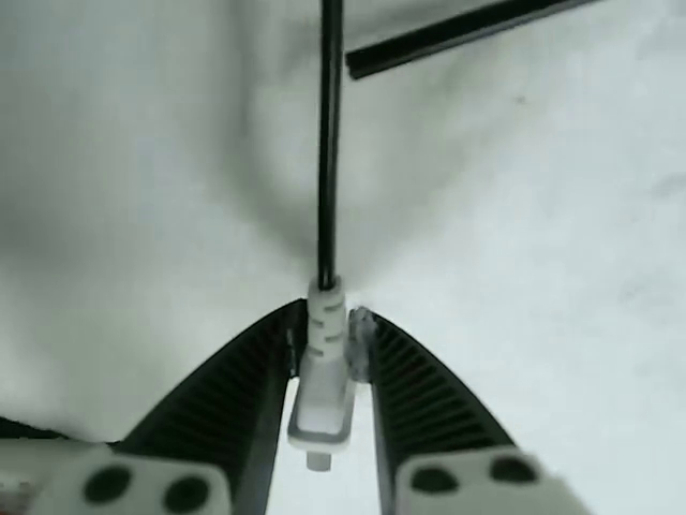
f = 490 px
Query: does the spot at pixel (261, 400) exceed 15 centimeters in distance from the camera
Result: No
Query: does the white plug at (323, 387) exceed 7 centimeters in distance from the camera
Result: Yes
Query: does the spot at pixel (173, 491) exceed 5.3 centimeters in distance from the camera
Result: Yes
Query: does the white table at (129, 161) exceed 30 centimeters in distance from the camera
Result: No
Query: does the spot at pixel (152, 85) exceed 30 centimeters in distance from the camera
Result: No
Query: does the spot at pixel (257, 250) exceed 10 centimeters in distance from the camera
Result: Yes
